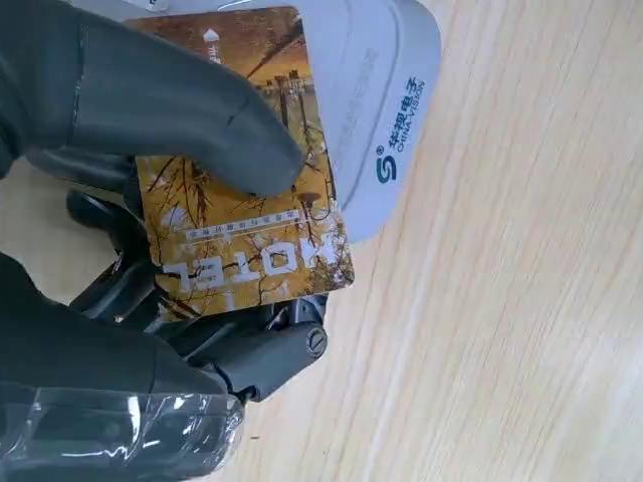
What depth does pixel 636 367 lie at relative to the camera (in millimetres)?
228

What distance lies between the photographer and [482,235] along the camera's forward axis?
18.0 cm

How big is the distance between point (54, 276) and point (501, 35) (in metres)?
0.181

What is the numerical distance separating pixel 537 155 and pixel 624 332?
0.108 metres

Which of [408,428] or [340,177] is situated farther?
[408,428]

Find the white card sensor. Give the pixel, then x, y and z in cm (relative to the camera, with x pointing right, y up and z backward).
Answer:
[392,109], at (2.2, 4.1, -13.9)

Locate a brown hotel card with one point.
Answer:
[250,221]

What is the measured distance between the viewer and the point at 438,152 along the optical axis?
0.165 metres

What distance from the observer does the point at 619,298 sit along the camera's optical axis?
0.697 feet

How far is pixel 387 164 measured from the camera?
14.2cm

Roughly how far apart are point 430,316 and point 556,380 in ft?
0.267

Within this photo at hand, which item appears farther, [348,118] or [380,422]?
[380,422]

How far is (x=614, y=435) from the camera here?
0.771 feet

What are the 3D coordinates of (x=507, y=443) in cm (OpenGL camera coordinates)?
(8.9, -9.8, -21.4)

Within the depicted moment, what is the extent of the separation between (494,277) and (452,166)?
53mm

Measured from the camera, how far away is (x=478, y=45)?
16.1 cm

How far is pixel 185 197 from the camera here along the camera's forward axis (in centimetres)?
11.4

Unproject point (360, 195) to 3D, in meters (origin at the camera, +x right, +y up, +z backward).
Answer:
(0.012, 0.015, -0.142)
